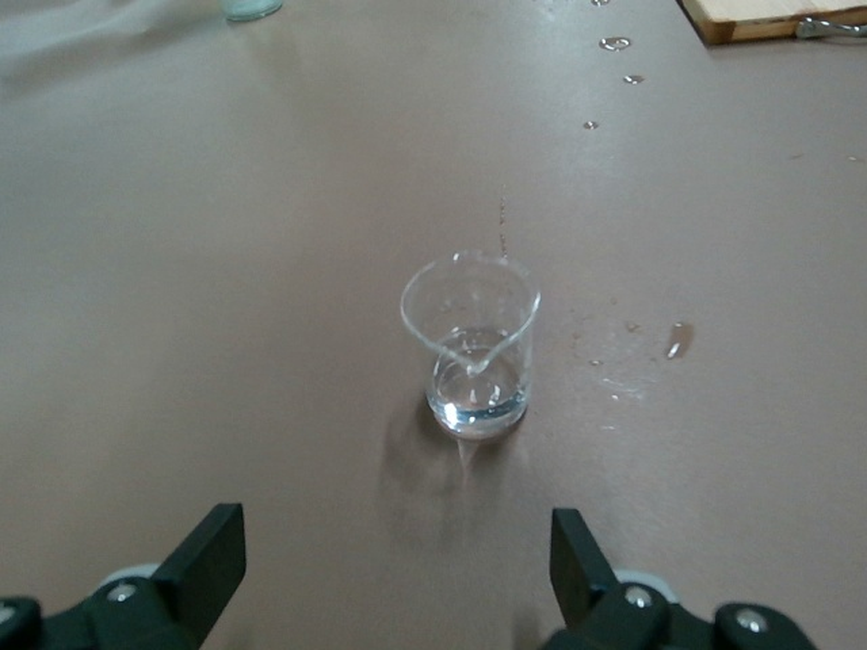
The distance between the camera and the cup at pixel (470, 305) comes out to 258 mm.
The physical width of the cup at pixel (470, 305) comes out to 51 mm.
